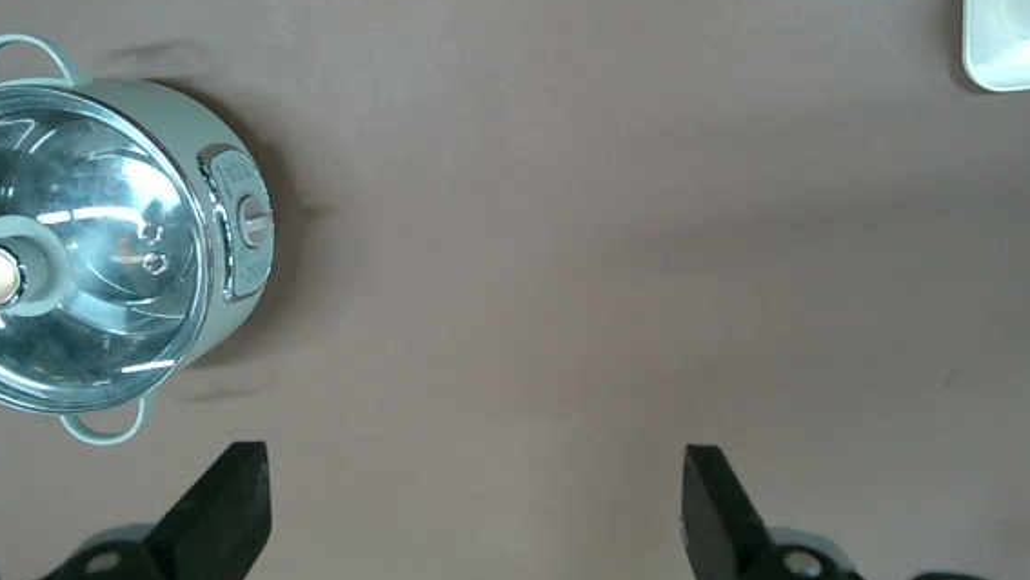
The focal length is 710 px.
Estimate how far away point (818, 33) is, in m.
0.586
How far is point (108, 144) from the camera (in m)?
0.549
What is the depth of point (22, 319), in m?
0.544
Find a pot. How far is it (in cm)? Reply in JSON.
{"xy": [104, 235], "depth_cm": 56.2}
